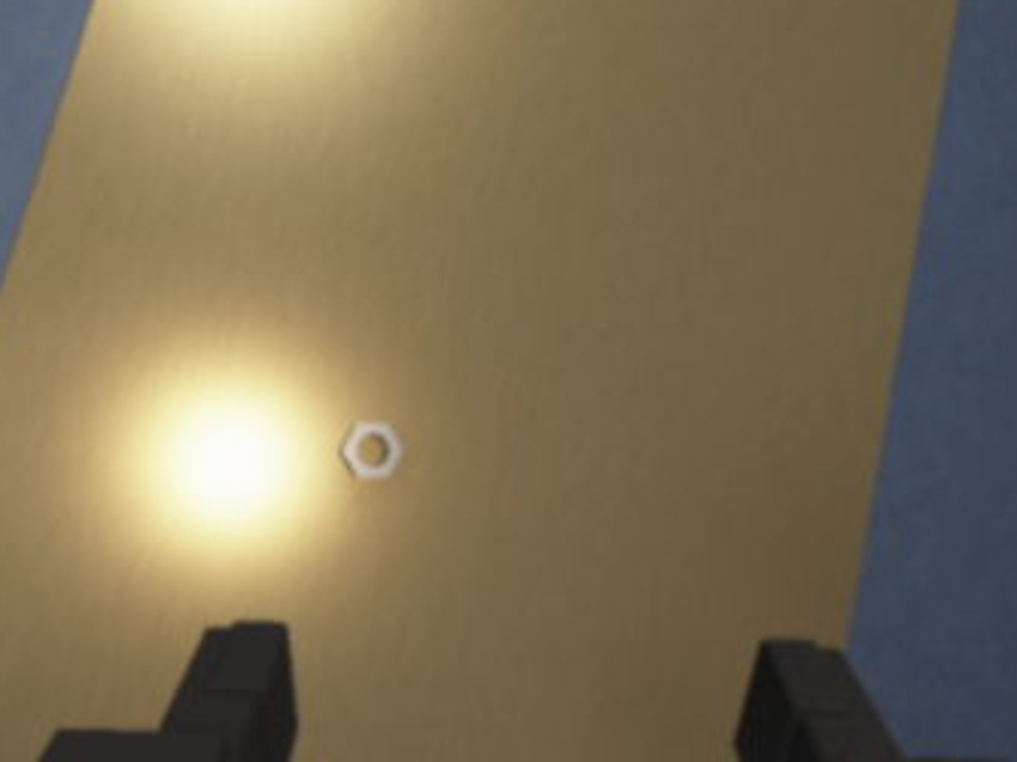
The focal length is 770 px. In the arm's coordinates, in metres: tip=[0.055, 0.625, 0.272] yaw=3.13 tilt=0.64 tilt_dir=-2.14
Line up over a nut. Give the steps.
Nut: at (385, 443)
Going straight down, the gripper lands at: (296, 547)
Offset right in the image ≈ 0.039 m
Offset up in the image ≈ 0.052 m
Image right, in the arm's axes = (cos(yaw), sin(yaw)) = (cos(3.13), sin(3.13)) = (-1.000, 0.012)
Image up, in the arm's axes = (-sin(yaw), cos(yaw)) = (-0.012, -1.000)
Move = offset right * image right + offset up * image up = 0.039 * (-1.000, 0.012) + 0.052 * (-0.012, -1.000) = (-0.040, -0.052) m
Target = tip + move = (0.055, 0.625) + (-0.040, -0.052) = (0.015, 0.573) m
Length of the move = sqrt((-0.040)^2 + (-0.052)^2) = 0.066 m
Lined up to begin with (within 0.02 m)? 0.066 >= 0.02, so no
